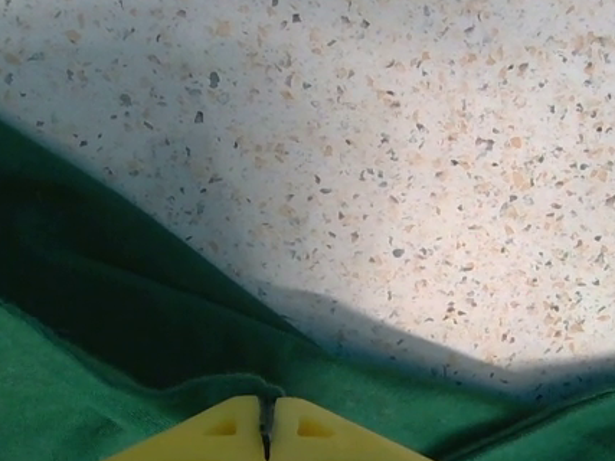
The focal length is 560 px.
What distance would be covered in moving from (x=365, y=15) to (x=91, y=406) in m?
0.14

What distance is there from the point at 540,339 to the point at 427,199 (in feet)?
0.21

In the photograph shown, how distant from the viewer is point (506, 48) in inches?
6.81

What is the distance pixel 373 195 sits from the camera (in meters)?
0.18

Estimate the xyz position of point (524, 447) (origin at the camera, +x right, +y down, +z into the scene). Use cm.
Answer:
(7.1, 7.1, 18.9)

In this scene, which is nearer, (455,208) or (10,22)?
(10,22)

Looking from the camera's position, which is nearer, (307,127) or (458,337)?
(307,127)

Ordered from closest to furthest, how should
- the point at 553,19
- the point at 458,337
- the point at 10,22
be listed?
1. the point at 10,22
2. the point at 553,19
3. the point at 458,337

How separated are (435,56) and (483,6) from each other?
0.065ft

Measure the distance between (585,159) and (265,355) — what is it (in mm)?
119

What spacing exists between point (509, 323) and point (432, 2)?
107 mm

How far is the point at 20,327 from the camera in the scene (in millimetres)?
152

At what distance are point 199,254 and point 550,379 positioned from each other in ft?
0.43

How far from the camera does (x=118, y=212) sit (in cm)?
16.4

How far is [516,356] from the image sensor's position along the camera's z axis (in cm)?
19.9

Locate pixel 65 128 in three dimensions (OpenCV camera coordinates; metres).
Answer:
(-0.072, -0.030, 0.160)

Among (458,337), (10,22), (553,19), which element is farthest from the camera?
(458,337)

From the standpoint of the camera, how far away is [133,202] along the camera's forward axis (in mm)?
169

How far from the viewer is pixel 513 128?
17.9 centimetres

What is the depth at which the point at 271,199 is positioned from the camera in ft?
0.57

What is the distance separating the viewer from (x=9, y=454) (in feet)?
0.55

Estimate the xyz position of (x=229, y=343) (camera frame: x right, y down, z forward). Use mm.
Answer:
(-24, 35, 172)
